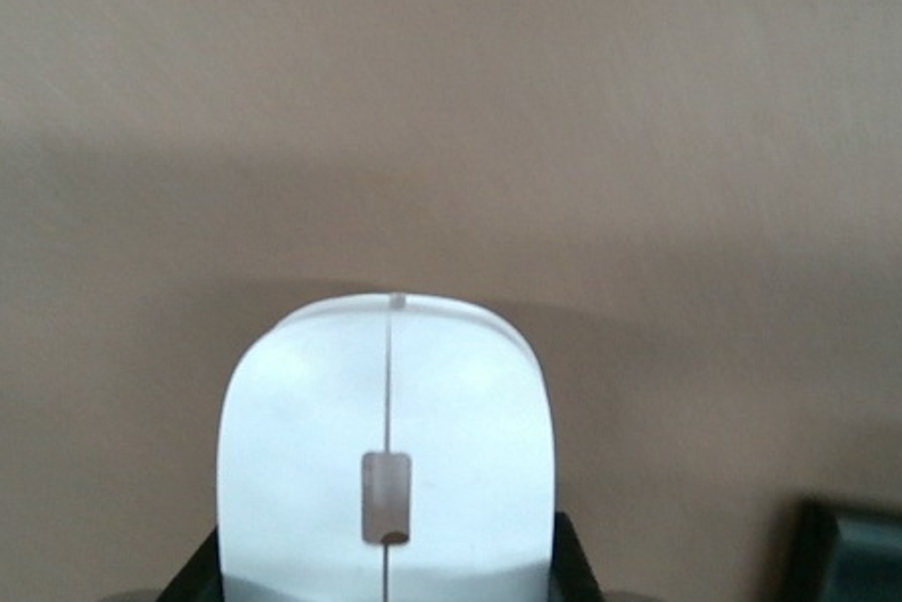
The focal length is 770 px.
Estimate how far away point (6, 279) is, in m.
0.164
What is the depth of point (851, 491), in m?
0.164
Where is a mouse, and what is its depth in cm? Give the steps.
Location: (386, 457)
Edge pixels: (219, 523), (551, 523)
Apparent size = 551 - 219 = 332 px
Actual size: about 5.5 cm
Distance from the camera = focal length * actual size / apparent size = 770 * 5.5 / 332 = 12.8 cm
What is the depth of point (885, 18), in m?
0.151
